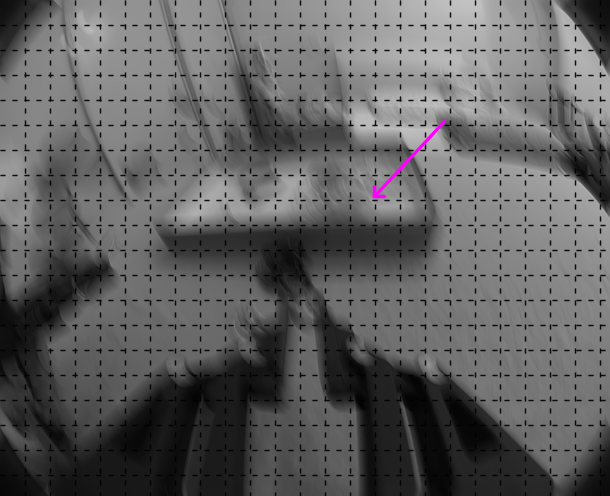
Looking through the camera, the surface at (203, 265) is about 0.249 m away.
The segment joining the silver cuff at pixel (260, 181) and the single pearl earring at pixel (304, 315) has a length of 0.293 m.
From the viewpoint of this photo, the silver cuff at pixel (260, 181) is 0.365 m away.
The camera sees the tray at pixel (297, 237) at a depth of 0.225 m.
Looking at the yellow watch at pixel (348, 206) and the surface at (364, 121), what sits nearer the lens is the yellow watch at pixel (348, 206).
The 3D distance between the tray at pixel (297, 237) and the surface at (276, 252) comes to 0.026 m.
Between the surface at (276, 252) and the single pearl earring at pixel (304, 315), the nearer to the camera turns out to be the single pearl earring at pixel (304, 315).
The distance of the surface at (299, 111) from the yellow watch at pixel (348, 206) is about 2.035 m.
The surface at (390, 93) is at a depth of 1.649 m.
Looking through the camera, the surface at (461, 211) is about 0.230 m away.
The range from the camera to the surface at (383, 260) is 0.205 m.
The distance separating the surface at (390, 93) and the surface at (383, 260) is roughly 2.106 m.
